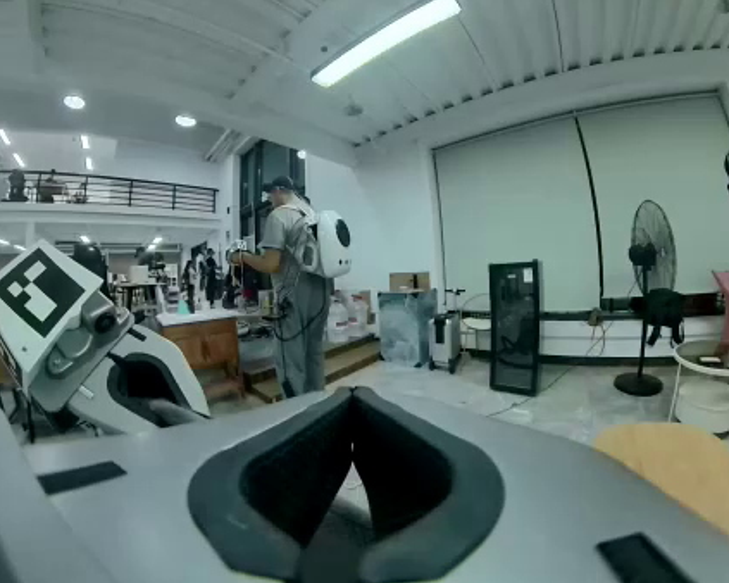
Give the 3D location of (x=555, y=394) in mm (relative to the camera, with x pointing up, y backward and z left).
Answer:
(-888, -1863, -1588)

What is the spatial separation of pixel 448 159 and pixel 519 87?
1.267 metres

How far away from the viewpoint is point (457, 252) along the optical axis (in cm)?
324.0

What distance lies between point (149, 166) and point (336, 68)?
7.593 m

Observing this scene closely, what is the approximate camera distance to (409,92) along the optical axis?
7.991 feet

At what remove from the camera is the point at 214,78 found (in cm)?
181.1

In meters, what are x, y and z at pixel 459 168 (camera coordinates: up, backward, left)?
(1.594, -3.071, -1.265)

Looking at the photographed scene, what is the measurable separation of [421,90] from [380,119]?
0.759 metres

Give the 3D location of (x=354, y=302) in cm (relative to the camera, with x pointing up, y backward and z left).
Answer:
(-16.0, -362.8, 14.3)

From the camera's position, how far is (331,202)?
428.8 cm

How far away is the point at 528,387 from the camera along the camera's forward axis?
6.340 ft

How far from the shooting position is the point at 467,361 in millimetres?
2895

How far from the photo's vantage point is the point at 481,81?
219.8 cm

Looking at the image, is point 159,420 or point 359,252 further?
point 359,252

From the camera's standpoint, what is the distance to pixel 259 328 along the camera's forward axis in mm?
3307

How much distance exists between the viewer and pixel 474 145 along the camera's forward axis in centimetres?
288.8

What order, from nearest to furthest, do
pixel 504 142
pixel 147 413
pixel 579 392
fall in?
pixel 147 413
pixel 579 392
pixel 504 142

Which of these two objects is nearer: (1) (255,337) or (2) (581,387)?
(2) (581,387)

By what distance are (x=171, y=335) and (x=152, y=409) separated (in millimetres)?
2037

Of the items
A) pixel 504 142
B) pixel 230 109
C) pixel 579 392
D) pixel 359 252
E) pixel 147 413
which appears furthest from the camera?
pixel 359 252

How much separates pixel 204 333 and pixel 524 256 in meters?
3.352

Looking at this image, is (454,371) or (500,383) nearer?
(500,383)

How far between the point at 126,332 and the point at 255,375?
240.1 cm
